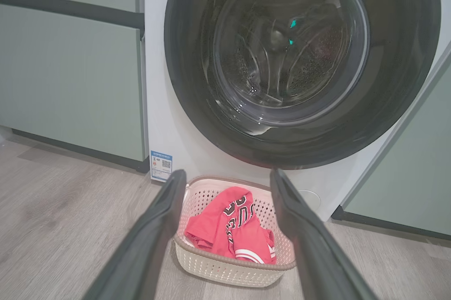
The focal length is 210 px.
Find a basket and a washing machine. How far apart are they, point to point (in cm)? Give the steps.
Basket: pixel (218, 268), depth ≈ 45.0 cm
Washing machine: pixel (287, 78), depth ≈ 49.1 cm
Offset across the image ≈ 45.1 cm
Depth offset = 49.1 - 45.0 = 4.1 cm
Straight-line distance = √(offset across the image² + depth offset²) = √(45.1² + 4.1²) = 45.3 cm
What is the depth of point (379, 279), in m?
0.615
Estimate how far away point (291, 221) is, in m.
0.077
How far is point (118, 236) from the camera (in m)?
0.569
